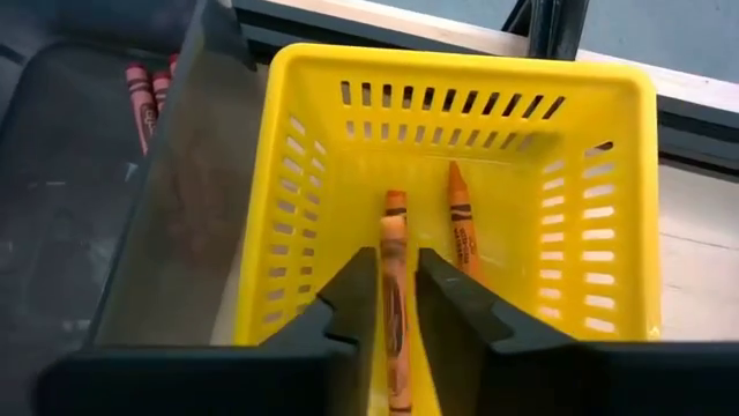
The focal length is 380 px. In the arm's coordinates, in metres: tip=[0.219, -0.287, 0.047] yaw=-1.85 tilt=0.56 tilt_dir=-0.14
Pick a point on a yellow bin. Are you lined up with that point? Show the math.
Yellow bin: at (577, 231)
Going straight down, the gripper lands at: (403, 270)
Gap right in the image: about 0.062 m
Gap up in the image: about 0.014 m
Image right, in the arm's axes = (cos(yaw), sin(yaw)) = (cos(-1.85), sin(-1.85)) = (-0.276, -0.961)
Image up, in the arm's axes = (-sin(yaw), cos(yaw)) = (0.961, -0.276)
Move = gap right * image right + gap up * image up = 0.062 * (-0.276, -0.961) + 0.014 * (0.961, -0.276) = (-0.004, -0.063) m
New position = tip + move = (0.219, -0.287) + (-0.004, -0.063) = (0.215, -0.350) m
Distance to move = sqrt((-0.004)^2 + (-0.063)^2) = 0.063 m
Lined up (within 0.02 m)? 0.063 >= 0.02, so no
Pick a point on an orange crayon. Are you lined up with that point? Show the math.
Orange crayon: at (394, 250)
Going straight down, the gripper lands at: (403, 270)
Gap right in the image: about -0.003 m
Gap up in the image: about 0.006 m
Image right, in the arm's axes = (cos(yaw), sin(yaw)) = (cos(-1.85), sin(-1.85)) = (-0.276, -0.961)
Image up, in the arm's axes = (-sin(yaw), cos(yaw)) = (0.961, -0.276)
Move = gap right * image right + gap up * image up = -0.003 * (-0.276, -0.961) + 0.006 * (0.961, -0.276) = (0.007, 0.001) m
New position = tip + move = (0.219, -0.287) + (0.007, 0.001) = (0.226, -0.286) m
Distance to move = sqrt(0.007^2 + 0.001^2) = 0.007 m
Lined up (within 0.02 m)? 0.007 < 0.02, so yes
